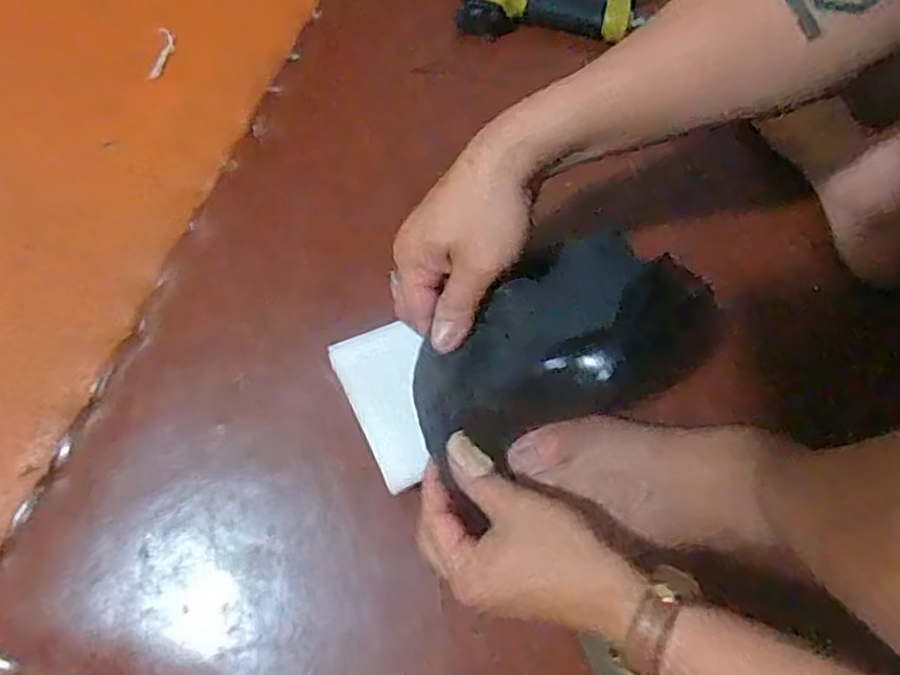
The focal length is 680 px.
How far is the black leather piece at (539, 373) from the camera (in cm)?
43.5
